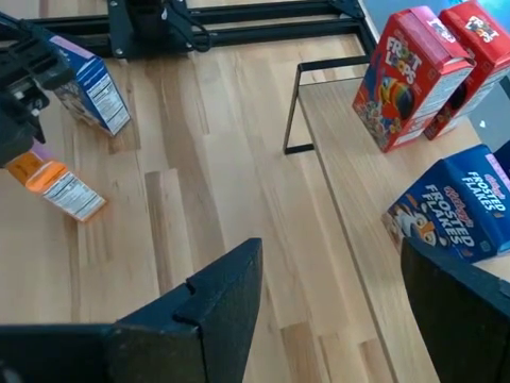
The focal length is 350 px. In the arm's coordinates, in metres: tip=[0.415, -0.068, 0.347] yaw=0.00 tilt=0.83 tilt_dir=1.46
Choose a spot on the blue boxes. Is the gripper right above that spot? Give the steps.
Blue boxes: at (499, 202)
Where the gripper would land: (275, 334)
Offset right in the image ≈ 0.128 m
Offset up in the image ≈ 0.063 m
Image right, in the arm's axes = (cos(yaw), sin(yaw)) = (cos(0.00), sin(0.00)) = (1.000, 0.000)
Image up, in the arm's axes = (-sin(yaw), cos(yaw)) = (0.000, 1.000)
Move = offset right × image right + offset up × image up = 0.128 × (1.000, 0.000) + 0.063 × (0.000, 1.000) = (0.128, 0.063) m
Goal = tip + move = (0.415, -0.068) + (0.128, 0.063) = (0.543, -0.005) m
Distance to move = √(0.128² + 0.063²) = 0.143 m
Lined up (within 0.02 m)? 0.143 ≥ 0.02, so no
